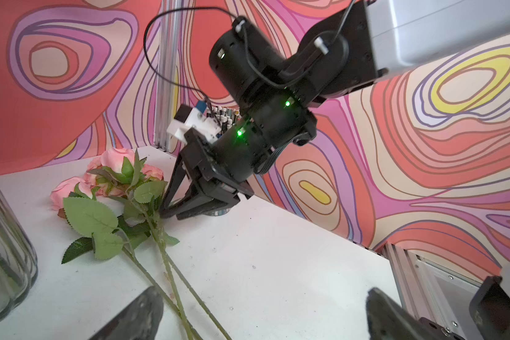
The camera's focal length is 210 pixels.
From the fingertips, the distance to the small pink bloom near (112, 158) comes to 0.347 meters.
Measured left/right from the fingertips, the pink rose near (62, 190) sits 0.299 meters to the left.
Looking down the gripper's axis, the fingertips are behind the pink rose near (62, 190) by 0.211 meters.
